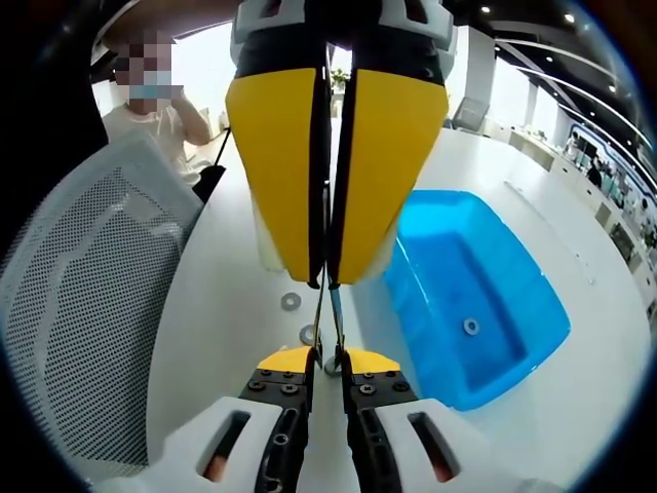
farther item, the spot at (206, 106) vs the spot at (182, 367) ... the spot at (206, 106)
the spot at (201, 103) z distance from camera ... 110.4 in
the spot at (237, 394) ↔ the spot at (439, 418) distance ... 4.7 in
